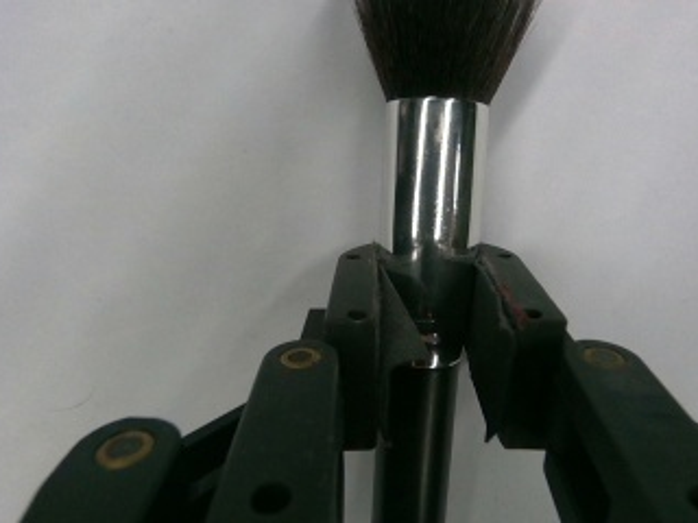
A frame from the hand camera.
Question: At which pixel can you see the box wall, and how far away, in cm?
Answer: I don't see the box wall anywhere in the frame.

Question: The chrome ferrule is how far from the camera in cm?
Answer: That's 8.1 centimetres.

